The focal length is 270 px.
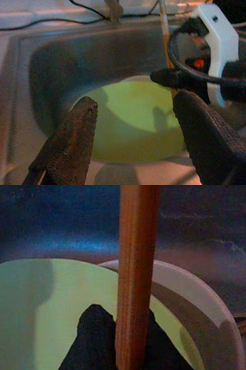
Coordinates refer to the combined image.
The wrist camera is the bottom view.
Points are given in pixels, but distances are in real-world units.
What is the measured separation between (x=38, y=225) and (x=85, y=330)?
0.806 feet

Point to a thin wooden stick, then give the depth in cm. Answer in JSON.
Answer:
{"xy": [138, 244], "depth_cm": 6.0}

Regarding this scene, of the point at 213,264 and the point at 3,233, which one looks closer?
the point at 3,233

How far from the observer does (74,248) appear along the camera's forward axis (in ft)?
1.012

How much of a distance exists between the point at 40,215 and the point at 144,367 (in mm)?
260

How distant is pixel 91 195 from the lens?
283mm

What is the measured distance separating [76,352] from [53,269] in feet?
0.512

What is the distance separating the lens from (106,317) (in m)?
0.083

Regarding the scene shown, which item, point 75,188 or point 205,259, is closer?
point 75,188

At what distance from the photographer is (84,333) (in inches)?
2.89

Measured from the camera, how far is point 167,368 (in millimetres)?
64

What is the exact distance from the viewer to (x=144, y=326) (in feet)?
0.200

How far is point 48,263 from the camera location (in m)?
0.218

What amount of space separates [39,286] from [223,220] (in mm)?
202

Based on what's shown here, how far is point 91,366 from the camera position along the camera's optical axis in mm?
61

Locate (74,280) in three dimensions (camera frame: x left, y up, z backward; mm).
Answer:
(38, -2, -204)

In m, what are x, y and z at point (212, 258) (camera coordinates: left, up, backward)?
(-0.100, 0.021, -0.316)

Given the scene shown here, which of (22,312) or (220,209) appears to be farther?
(220,209)
